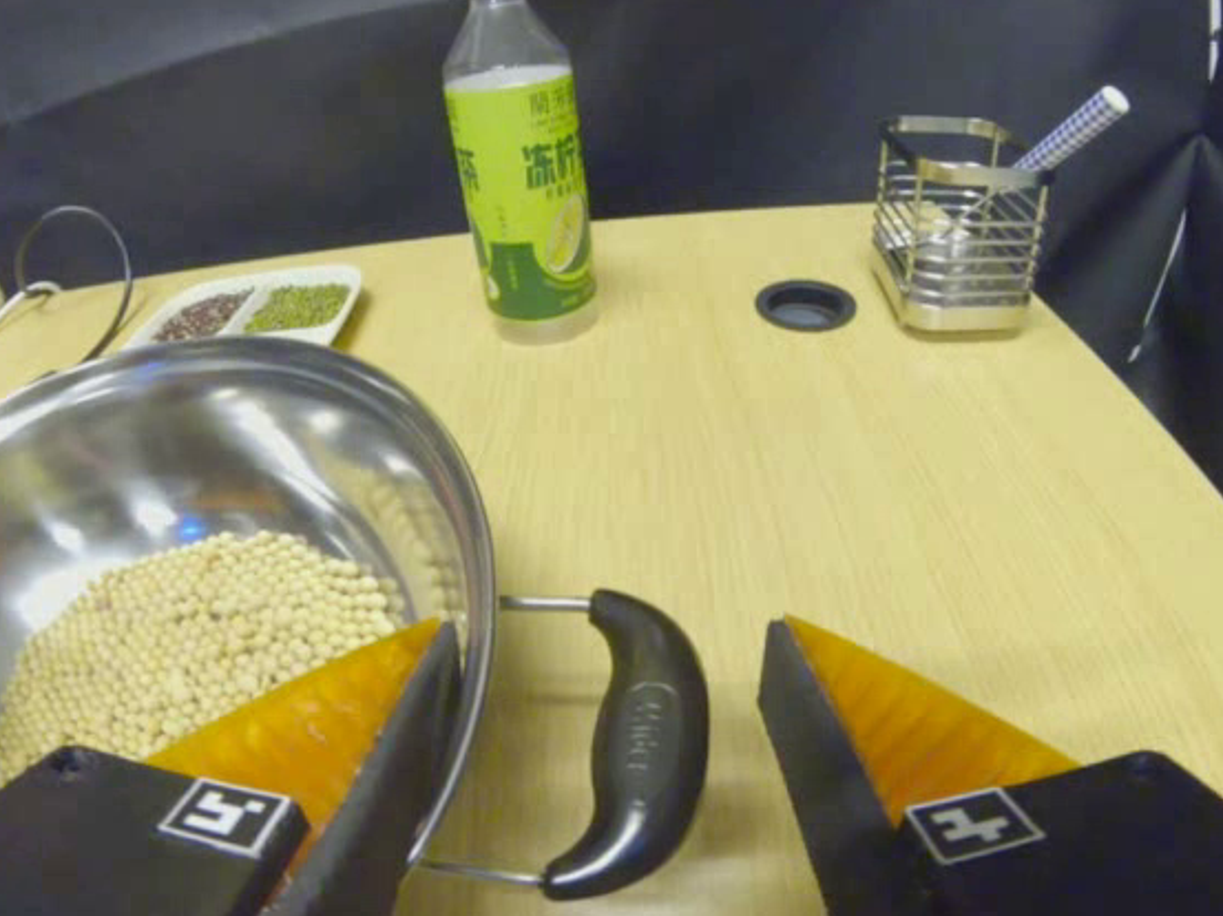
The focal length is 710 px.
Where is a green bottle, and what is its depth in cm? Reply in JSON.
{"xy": [520, 171], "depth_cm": 31.6}
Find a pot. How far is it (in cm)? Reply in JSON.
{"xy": [166, 479], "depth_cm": 23.7}
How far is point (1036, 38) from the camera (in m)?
0.51
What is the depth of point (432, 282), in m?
0.45
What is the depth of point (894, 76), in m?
0.55
